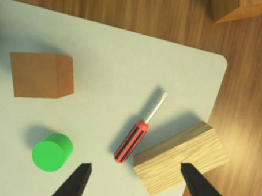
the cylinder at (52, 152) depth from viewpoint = 8.6 in
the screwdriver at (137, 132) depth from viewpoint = 8.7 in
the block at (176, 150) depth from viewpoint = 8.2 in
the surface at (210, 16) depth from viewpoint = 8.4 in
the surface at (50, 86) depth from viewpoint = 7.2 in
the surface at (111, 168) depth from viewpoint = 9.8 in
